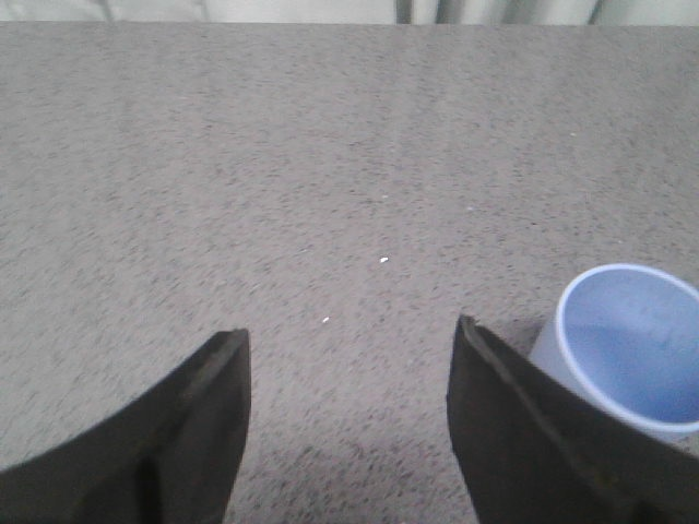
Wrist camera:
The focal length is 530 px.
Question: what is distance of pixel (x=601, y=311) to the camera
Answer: Roughly 28.2 cm.

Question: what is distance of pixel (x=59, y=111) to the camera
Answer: Roughly 45.2 cm.

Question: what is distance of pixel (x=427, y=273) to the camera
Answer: Roughly 37.2 cm.

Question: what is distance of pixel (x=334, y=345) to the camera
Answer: Roughly 33.5 cm.

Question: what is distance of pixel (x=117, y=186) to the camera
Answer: Roughly 40.6 cm.

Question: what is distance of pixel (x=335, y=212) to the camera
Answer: Roughly 40.1 cm.

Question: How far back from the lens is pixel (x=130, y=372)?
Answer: Roughly 31.9 cm.

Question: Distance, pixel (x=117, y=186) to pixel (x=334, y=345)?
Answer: Roughly 21.0 cm.

